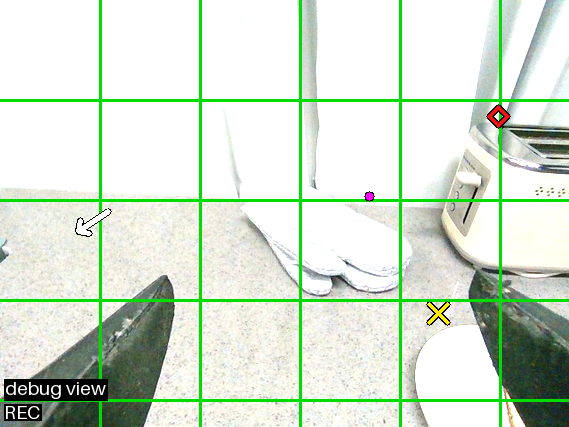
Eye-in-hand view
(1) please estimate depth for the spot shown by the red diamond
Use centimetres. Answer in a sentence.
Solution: The depth is 57.9 cm.
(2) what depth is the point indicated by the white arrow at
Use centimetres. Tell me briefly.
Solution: Depth: 60.2 cm.
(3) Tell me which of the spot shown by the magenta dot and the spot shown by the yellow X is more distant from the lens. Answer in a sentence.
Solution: The spot shown by the magenta dot is further.
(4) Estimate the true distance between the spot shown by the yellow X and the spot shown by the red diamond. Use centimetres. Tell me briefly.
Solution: 34.6 cm or so.
